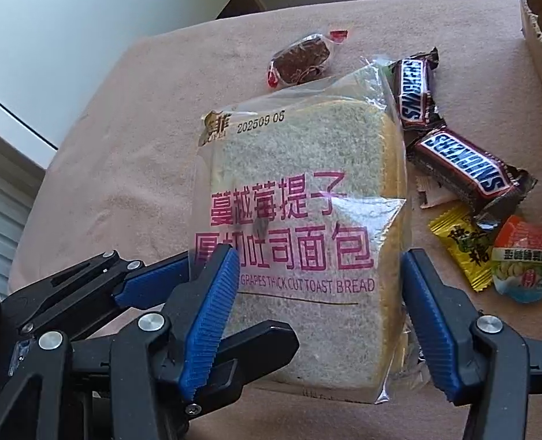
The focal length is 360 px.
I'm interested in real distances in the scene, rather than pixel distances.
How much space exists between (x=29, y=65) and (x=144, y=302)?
524 mm

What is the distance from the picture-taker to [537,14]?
0.171m

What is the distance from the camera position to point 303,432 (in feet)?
0.575

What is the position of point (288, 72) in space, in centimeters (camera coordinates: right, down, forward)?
(1.3, -11.9, 27.0)

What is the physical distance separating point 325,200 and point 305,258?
1.9 centimetres

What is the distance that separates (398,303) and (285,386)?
46mm

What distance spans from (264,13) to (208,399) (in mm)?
407

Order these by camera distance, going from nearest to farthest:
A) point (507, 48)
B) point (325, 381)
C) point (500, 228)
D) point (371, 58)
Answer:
point (325, 381) < point (500, 228) < point (507, 48) < point (371, 58)

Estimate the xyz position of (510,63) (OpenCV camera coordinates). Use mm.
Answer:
(169, -107, 193)

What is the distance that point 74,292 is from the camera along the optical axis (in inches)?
5.60

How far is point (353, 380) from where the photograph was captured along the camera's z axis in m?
0.097

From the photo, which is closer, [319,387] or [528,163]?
[319,387]

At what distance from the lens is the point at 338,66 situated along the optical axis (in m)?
0.276

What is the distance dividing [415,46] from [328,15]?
113mm

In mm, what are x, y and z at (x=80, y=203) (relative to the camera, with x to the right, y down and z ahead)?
(-236, -11, 394)

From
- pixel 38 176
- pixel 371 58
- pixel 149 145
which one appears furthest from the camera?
pixel 38 176

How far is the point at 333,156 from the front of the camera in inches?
4.30

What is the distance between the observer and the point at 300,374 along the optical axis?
105 mm

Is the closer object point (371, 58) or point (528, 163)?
point (528, 163)

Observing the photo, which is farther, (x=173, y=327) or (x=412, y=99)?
(x=412, y=99)

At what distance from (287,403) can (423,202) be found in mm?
142

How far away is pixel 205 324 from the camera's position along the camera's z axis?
0.279 feet

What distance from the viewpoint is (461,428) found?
136mm
